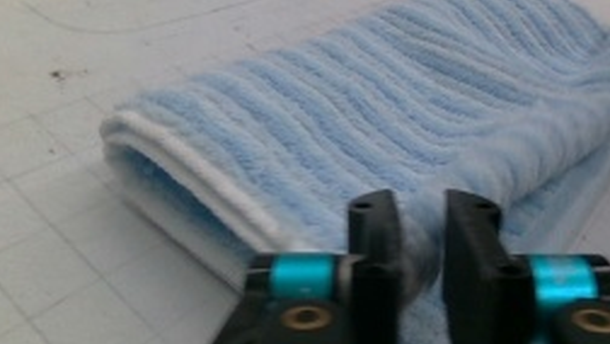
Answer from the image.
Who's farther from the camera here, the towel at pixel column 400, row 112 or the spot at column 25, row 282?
towel at pixel column 400, row 112
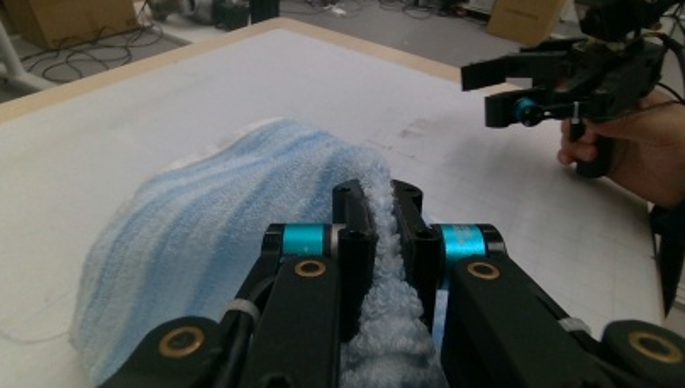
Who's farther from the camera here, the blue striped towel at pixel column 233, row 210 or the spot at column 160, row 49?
spot at column 160, row 49
